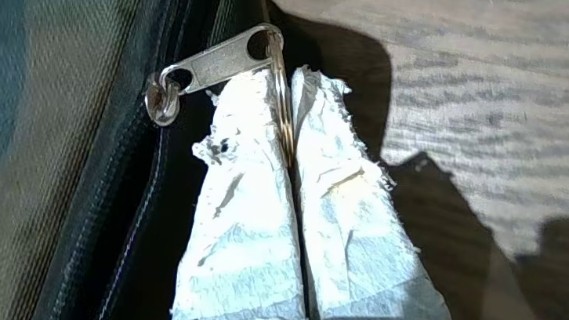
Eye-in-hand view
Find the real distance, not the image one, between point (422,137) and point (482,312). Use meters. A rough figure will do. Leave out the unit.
0.08
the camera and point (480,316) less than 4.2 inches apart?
no
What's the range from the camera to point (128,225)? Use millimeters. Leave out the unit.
117
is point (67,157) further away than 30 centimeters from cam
no
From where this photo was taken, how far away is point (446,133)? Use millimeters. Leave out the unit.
255
